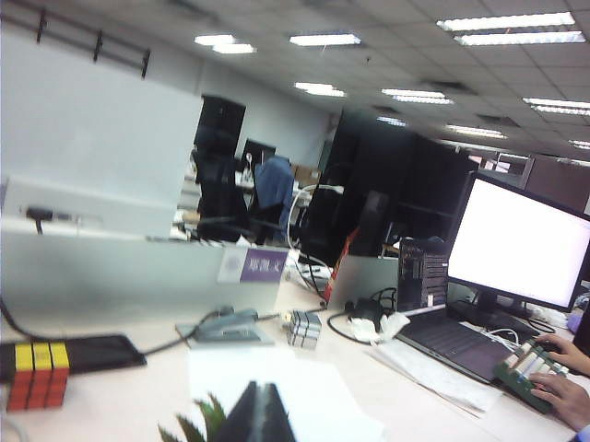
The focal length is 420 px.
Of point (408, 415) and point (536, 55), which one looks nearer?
point (408, 415)

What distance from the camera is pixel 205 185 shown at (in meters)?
2.59

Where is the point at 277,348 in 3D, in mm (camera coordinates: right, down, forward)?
(-52, 254, 842)

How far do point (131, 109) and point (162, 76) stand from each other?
6115 mm

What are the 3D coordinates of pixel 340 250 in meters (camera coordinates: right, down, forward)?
(0.121, 0.090, 1.339)

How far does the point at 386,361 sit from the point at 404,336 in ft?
0.49

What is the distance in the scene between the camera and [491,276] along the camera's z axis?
1.44 m

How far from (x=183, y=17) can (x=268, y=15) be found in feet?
4.44

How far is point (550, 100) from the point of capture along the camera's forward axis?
5.12 meters

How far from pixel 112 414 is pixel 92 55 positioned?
6464mm

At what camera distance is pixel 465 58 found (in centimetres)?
453.6

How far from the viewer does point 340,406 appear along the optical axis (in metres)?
0.69

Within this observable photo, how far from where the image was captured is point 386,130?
1324 mm

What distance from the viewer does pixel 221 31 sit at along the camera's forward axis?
5532 millimetres

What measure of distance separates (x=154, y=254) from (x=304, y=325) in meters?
0.33

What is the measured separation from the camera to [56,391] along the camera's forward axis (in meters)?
0.51

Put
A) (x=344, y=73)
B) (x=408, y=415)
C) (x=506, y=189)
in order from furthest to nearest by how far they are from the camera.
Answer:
1. (x=344, y=73)
2. (x=506, y=189)
3. (x=408, y=415)

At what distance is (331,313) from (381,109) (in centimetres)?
657.0

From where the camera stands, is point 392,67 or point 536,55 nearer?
point 536,55

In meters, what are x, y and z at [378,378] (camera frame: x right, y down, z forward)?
(0.149, 0.310, 0.830)

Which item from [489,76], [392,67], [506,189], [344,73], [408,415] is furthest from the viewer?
[344,73]

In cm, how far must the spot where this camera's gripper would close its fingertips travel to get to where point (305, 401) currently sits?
63.6

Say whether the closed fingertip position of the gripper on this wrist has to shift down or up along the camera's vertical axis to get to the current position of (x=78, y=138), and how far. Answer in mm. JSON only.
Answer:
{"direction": "up", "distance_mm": 195}

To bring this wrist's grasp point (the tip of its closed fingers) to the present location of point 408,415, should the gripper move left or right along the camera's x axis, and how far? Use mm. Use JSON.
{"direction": "right", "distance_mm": 191}

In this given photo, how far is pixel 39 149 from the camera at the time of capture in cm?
76.3

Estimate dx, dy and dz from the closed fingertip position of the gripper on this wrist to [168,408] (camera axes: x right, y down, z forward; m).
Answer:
(-0.174, 0.216, 0.477)

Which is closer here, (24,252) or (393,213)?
(24,252)
